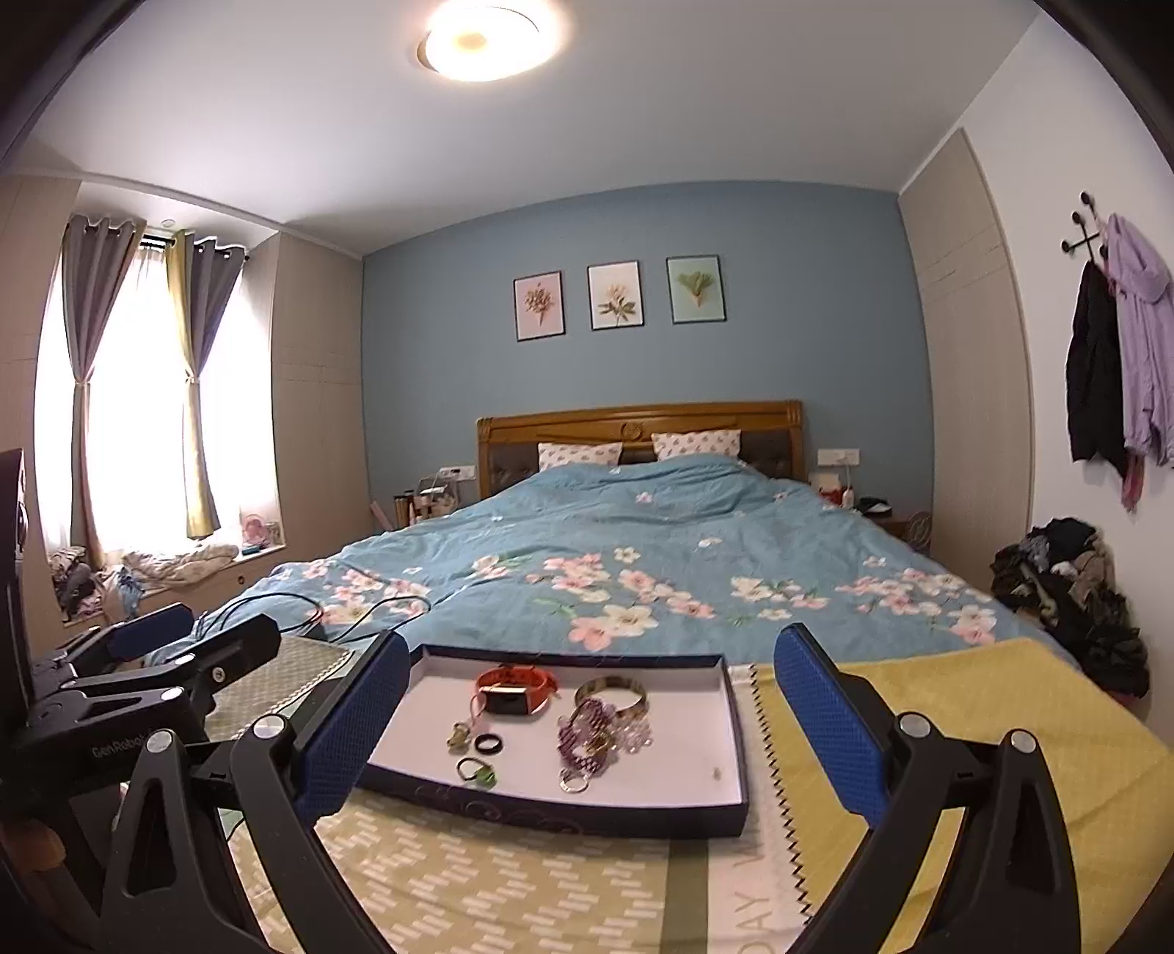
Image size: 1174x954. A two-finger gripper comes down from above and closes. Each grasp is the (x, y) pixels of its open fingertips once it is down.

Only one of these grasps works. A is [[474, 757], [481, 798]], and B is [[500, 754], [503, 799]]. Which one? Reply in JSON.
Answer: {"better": "A", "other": "slips"}

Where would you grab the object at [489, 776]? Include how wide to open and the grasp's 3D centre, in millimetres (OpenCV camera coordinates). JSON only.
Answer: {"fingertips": [[477, 800], [481, 755]], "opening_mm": 50, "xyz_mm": [-77, 188, 270]}

